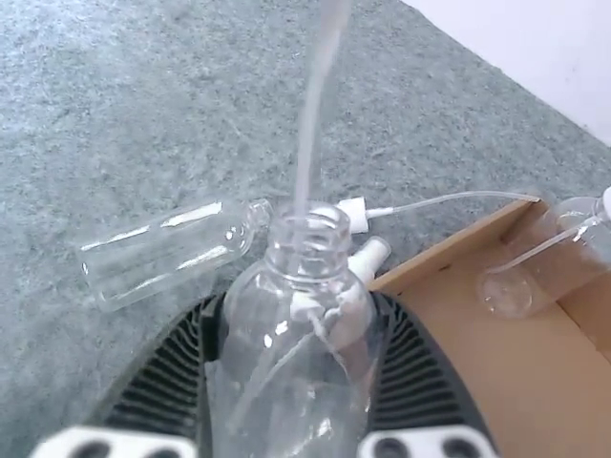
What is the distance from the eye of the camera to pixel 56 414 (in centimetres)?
21.8

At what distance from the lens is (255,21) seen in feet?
1.301

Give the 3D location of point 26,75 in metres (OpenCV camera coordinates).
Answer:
(-0.215, -0.115, 0.321)

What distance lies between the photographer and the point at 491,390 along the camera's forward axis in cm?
26.0

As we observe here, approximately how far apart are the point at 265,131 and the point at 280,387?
24.6cm

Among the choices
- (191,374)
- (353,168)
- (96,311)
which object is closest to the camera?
(191,374)

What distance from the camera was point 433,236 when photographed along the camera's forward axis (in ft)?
1.030

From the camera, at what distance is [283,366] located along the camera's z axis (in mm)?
113

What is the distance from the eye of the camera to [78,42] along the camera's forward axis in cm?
34.4

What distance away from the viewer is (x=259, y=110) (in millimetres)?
338

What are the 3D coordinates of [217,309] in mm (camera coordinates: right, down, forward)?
(-27, 22, 119)

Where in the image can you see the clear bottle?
(297, 334)

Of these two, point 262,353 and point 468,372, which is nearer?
point 262,353

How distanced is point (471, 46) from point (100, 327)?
0.416 metres

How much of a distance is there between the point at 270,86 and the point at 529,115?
239mm

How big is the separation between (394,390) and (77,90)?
12.92 inches

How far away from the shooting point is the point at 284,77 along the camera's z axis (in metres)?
0.364
